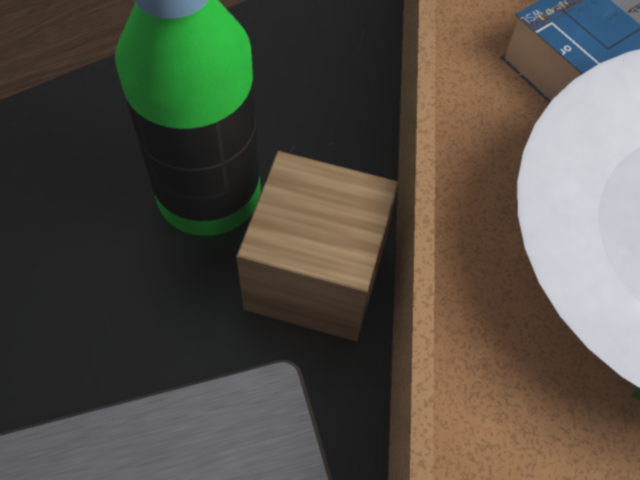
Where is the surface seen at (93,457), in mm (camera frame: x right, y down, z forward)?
(-98, 95, 330)

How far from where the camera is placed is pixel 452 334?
1.223 feet

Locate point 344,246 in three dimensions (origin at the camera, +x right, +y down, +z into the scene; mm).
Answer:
(11, 3, 331)

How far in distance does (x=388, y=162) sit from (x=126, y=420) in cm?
19.6

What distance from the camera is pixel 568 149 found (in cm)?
37.1

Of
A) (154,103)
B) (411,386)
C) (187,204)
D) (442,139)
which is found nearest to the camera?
(411,386)

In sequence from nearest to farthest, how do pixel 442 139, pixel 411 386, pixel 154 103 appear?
pixel 411 386
pixel 154 103
pixel 442 139

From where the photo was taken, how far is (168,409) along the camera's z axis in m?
0.341

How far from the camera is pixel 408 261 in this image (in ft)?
1.088

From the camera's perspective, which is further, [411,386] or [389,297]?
[389,297]

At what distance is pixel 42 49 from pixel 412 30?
1.353 metres

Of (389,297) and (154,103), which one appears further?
(389,297)

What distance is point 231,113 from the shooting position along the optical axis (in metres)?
0.323

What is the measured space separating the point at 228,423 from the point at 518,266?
0.167 metres

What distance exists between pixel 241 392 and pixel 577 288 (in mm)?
158

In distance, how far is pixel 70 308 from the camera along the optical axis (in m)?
0.376

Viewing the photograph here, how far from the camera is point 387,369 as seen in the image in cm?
36.6

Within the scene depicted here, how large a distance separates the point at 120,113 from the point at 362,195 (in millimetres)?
170

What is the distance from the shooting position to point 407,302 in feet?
1.057

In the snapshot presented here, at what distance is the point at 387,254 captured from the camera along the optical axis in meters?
0.397

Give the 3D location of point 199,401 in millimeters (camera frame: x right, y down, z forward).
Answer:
(-55, 73, 343)

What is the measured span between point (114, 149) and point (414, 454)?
0.811 feet
